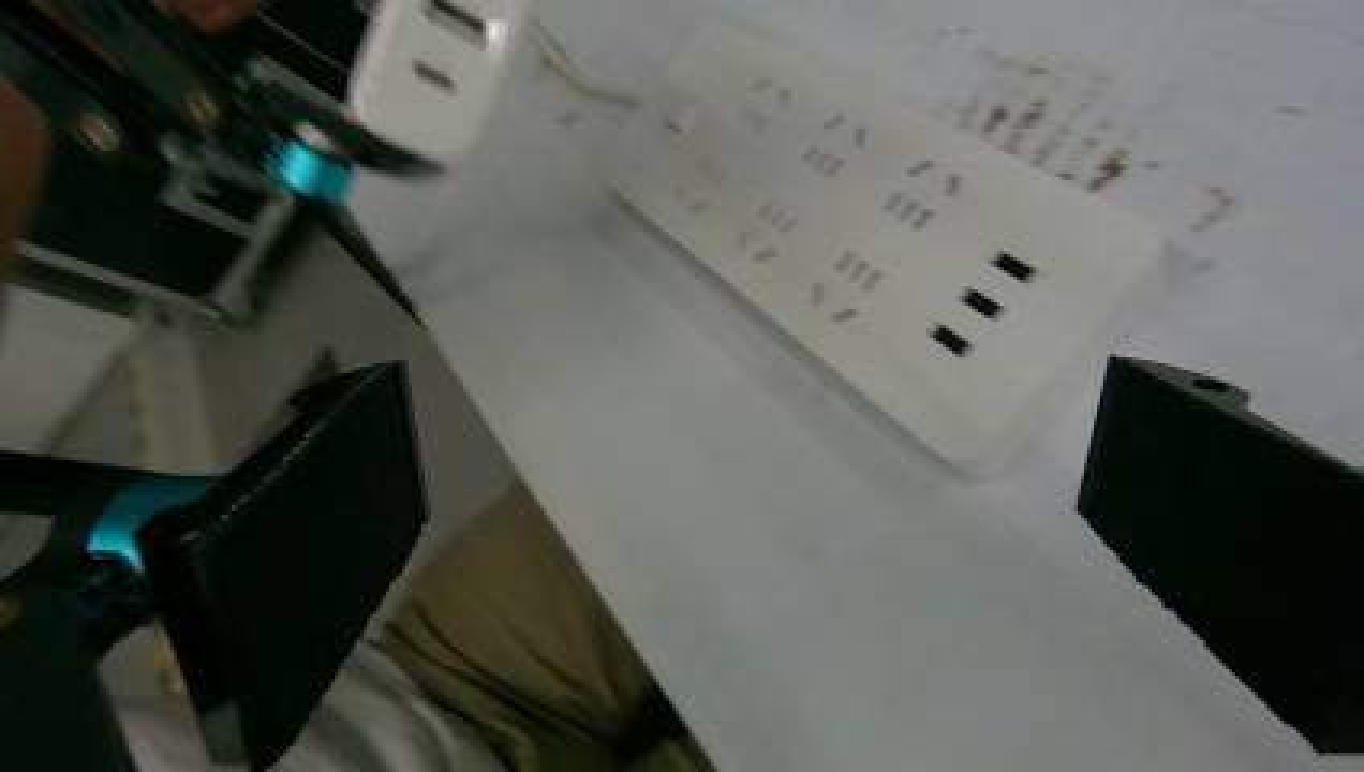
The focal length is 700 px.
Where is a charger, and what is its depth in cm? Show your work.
Pixel: (435, 62)
Edge pixels: (362, 42), (495, 88)
Apparent size = sqrt((495 - 362)**2 + (88 - 42)**2) = 141 px
Real size ~ 2.7 cm
Distance = focal length * real size / apparent size = 700 * 2.7 / 141 = 13.4 cm
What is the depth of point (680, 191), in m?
0.289
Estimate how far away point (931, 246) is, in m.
0.222
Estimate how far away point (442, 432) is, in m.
1.373
